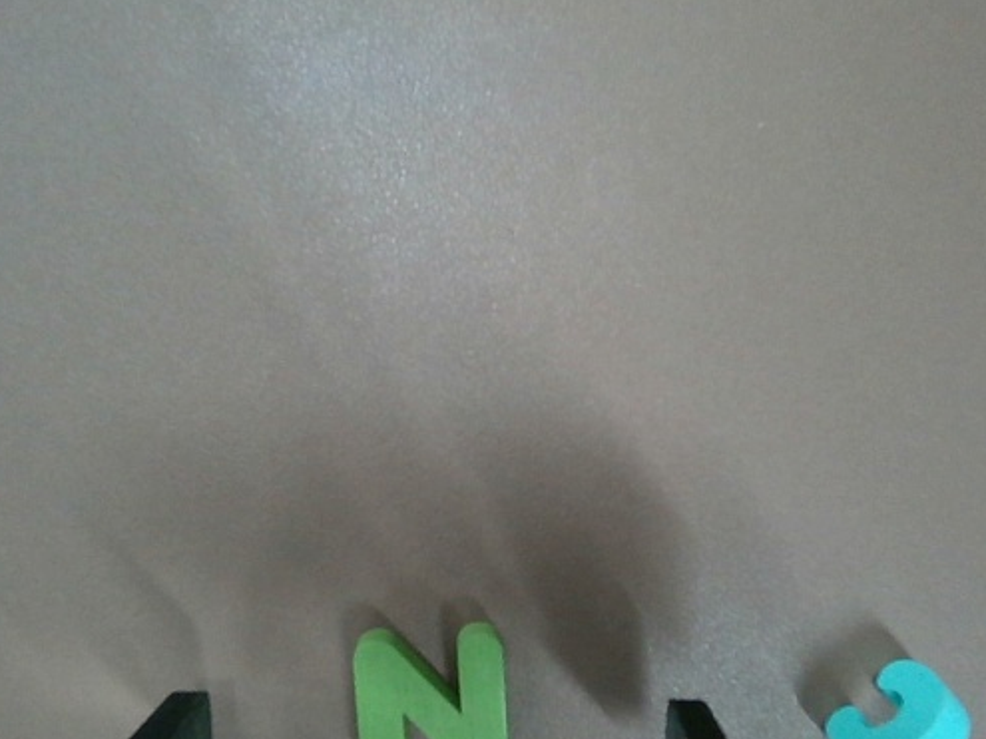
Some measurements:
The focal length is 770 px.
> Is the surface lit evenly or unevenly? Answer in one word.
Unevenly
> Depth to the small teal C-shaped letter at (x=899, y=724), please. [centimetres]
14.7 cm
> In this wrist-cam shot, is the small teal C-shaped letter at (x=899, y=724) on the left or the right side of the fingers?
right
> Along the tool's up/down axis, how far is the small teal C-shaped letter at (x=899, y=724) from the gripper's pointing line, in centimetres?
0.9 cm up
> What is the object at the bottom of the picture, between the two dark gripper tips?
A green letter N
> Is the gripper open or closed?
Open
